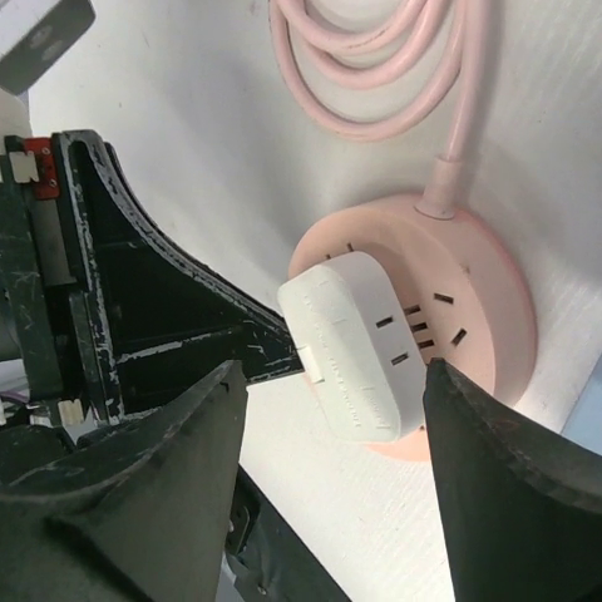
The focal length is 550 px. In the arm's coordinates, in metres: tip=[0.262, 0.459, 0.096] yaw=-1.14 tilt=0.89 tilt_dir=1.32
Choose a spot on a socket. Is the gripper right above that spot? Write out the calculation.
Socket: pixel (491, 294)
Spot straight below the gripper: (388, 332)
Error right in the image ≈ 0.019 m
Error up in the image ≈ 0.011 m
Image right, in the arm's axes = (cos(yaw), sin(yaw)) = (cos(-1.14), sin(-1.14)) = (0.418, -0.909)
Image up, in the arm's axes = (-sin(yaw), cos(yaw)) = (0.909, 0.418)
Move = error right × image right + error up × image up = 0.019 × (0.418, -0.909) + 0.011 × (0.909, 0.418) = (0.018, -0.013) m
Target = tip + move = (0.262, 0.459) + (0.018, -0.013) = (0.280, 0.446) m
Length of the move = √(0.018² + (-0.013)²) = 0.022 m
Lined up (within 0.02 m)? 0.022 ≥ 0.02, so no
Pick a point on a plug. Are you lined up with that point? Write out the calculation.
Plug: pixel (353, 345)
Spot straight below the gripper: (388, 332)
Error right in the image ≈ -0.009 m
Error up in the image ≈ -0.005 m
Image right, in the arm's axes = (cos(yaw), sin(yaw)) = (cos(-1.14), sin(-1.14)) = (0.418, -0.909)
Image up, in the arm's axes = (-sin(yaw), cos(yaw)) = (0.909, 0.418)
Move = error right × image right + error up × image up = -0.009 × (0.418, -0.909) + (-0.005) × (0.909, 0.418) = (-0.008, 0.006) m
Target = tip + move = (0.262, 0.459) + (-0.008, 0.006) = (0.254, 0.465) m
Length of the move = √((-0.008)² + 0.006²) = 0.010 m
Lined up (within 0.02 m)? 0.010 < 0.02, so yes
